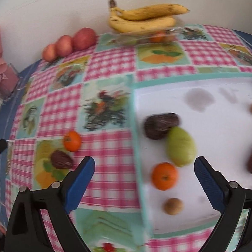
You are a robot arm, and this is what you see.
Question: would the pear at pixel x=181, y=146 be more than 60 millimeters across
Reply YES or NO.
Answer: NO

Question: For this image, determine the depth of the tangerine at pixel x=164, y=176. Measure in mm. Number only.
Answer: 141

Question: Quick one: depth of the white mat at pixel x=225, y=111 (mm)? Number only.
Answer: 193

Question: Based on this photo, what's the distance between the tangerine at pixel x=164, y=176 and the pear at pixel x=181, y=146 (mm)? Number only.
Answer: 40

